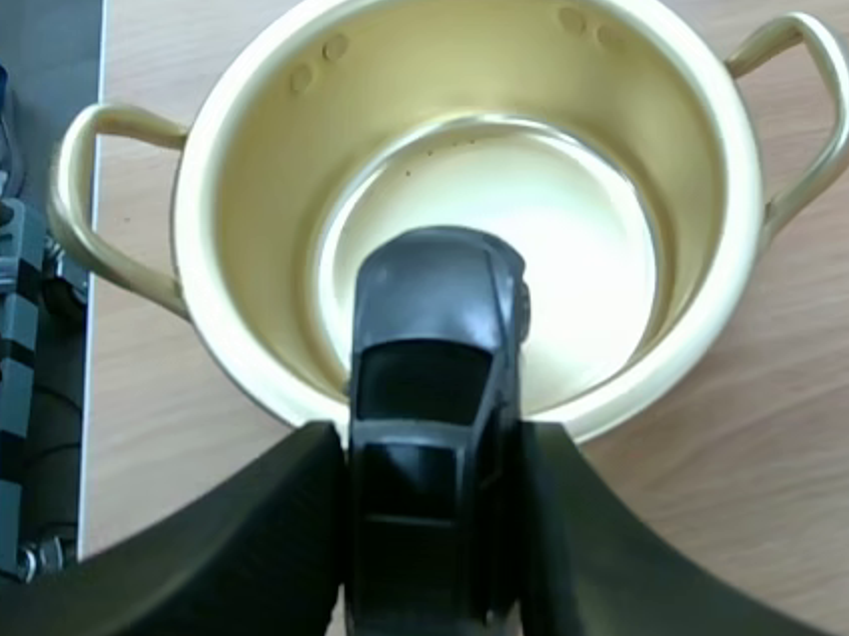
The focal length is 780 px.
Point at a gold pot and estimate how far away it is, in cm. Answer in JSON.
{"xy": [511, 95], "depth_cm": 29.7}
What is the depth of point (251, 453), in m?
0.256
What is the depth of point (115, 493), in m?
0.251
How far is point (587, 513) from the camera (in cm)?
8.3
